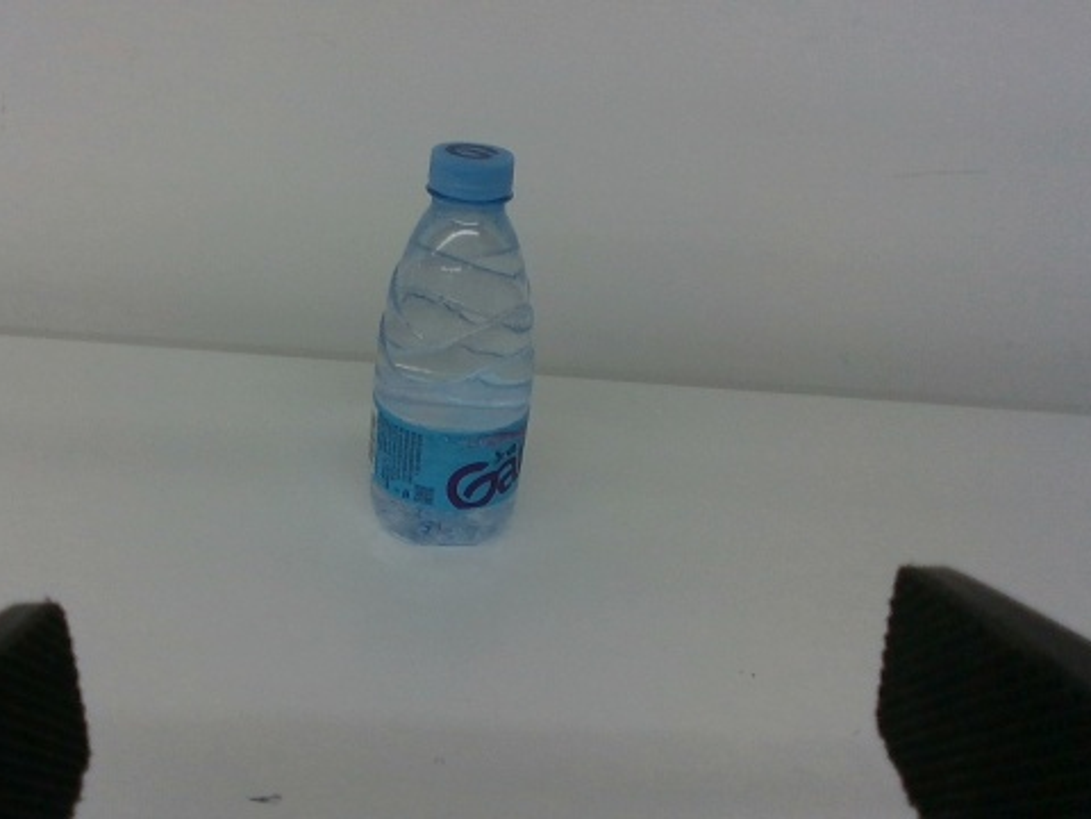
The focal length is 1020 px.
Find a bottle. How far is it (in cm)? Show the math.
Location: (453, 356)
Edge pixels: (378, 337), (532, 350)
Apparent size = sqrt((532 - 378)^2 + (350 - 337)^2) = 155 px
Physical size: about 6.1 cm
Distance = focal length * physical size / apparent size = 1020 * 6.1 / 155 = 40.1 cm
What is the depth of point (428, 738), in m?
0.352
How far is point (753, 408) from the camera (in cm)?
61.4
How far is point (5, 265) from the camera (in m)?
0.623
